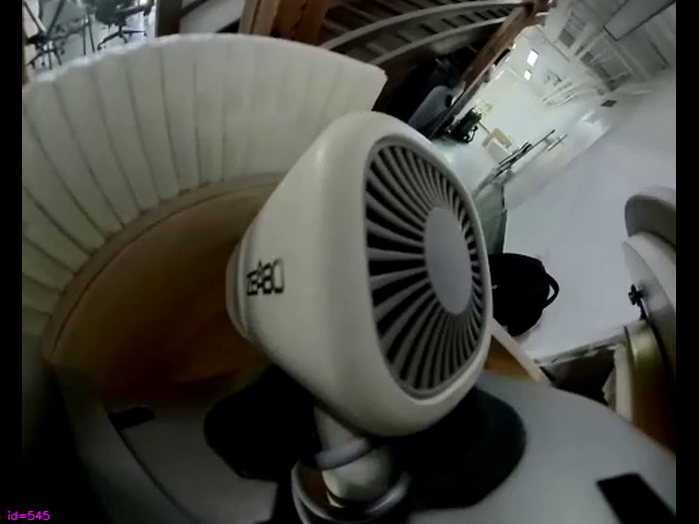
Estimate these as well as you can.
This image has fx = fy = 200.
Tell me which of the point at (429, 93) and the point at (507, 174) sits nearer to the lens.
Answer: The point at (429, 93)
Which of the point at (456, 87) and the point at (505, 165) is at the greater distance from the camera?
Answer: The point at (505, 165)
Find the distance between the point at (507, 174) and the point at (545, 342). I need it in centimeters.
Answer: 304cm
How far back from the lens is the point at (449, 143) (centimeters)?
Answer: 221cm
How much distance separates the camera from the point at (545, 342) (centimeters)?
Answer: 50cm
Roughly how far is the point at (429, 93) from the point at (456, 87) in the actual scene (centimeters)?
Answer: 32cm
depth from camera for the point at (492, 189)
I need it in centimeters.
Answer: 214cm
